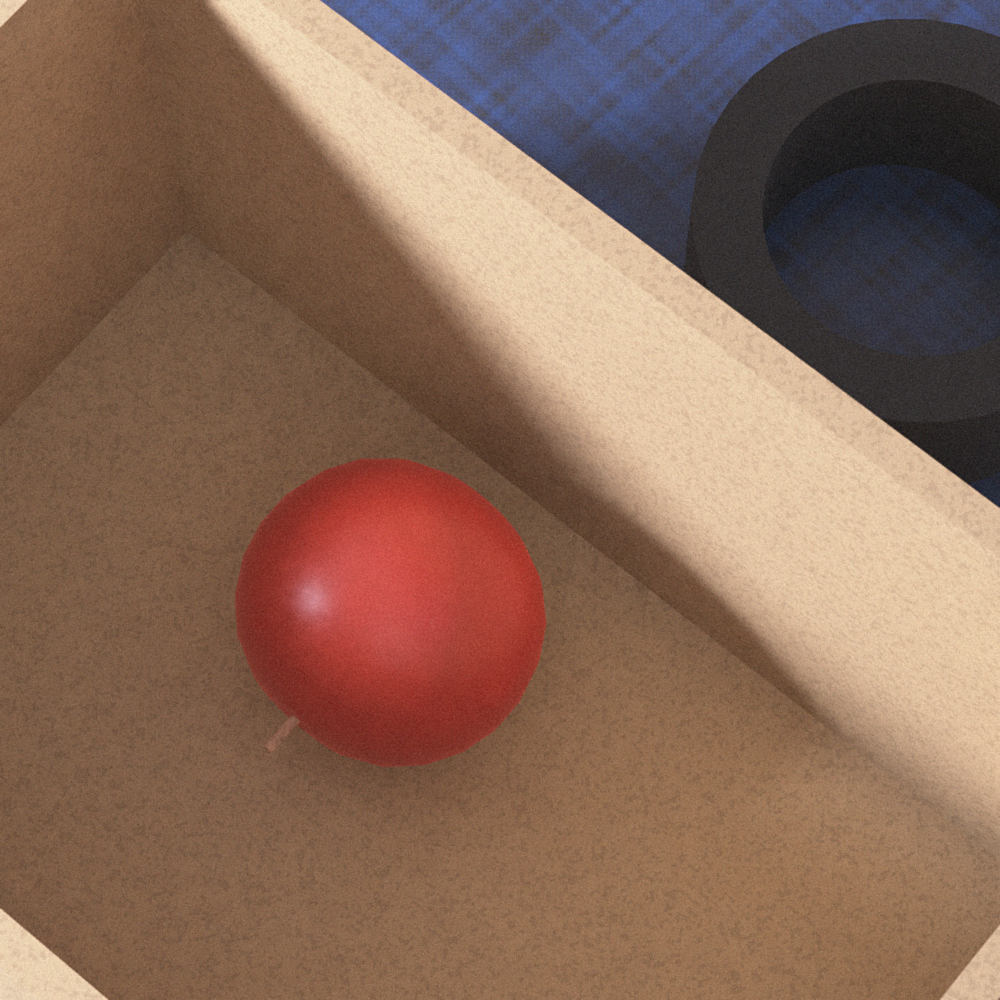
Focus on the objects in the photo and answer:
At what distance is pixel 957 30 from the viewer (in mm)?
896

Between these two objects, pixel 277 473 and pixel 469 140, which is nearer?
pixel 469 140

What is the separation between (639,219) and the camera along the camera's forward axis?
930mm

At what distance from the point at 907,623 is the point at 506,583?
0.099 m

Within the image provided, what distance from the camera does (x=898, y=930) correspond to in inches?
33.80

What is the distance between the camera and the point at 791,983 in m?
0.854

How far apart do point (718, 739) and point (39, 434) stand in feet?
0.624

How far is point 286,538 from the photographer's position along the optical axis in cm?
82.5

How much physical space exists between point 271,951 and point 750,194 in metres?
0.221

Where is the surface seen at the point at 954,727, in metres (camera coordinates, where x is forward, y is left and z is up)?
(0.813, -0.104, -0.052)

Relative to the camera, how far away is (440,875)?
2.832 feet

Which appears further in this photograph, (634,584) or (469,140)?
(634,584)

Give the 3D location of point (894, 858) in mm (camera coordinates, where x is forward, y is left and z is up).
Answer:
(865, -96, -88)

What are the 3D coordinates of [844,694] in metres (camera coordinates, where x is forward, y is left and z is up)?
(0.848, -0.083, -0.047)

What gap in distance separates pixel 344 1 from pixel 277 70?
172 millimetres

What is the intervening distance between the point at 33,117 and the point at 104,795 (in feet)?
0.570

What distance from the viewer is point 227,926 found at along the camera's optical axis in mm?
858

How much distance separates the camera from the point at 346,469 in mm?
836

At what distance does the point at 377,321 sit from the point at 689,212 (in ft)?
0.339

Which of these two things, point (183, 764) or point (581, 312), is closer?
point (581, 312)

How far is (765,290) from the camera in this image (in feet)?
2.855
